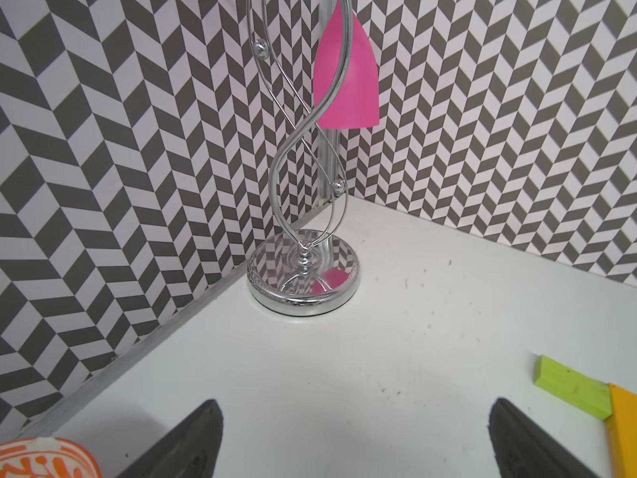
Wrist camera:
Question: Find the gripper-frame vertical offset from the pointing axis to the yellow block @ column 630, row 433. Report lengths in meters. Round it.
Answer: Move 0.15 meters down.

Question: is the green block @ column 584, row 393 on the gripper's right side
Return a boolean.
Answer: True

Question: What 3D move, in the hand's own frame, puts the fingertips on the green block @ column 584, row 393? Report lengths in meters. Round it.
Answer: It's 0.23 meters right, 0.14 meters down and 0.11 meters forward.

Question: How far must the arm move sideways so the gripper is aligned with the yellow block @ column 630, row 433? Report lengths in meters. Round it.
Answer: About 0.25 meters right, I think.

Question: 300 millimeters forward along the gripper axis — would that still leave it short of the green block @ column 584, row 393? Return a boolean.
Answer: False

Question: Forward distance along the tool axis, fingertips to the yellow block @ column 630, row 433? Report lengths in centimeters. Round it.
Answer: About 8 centimeters.

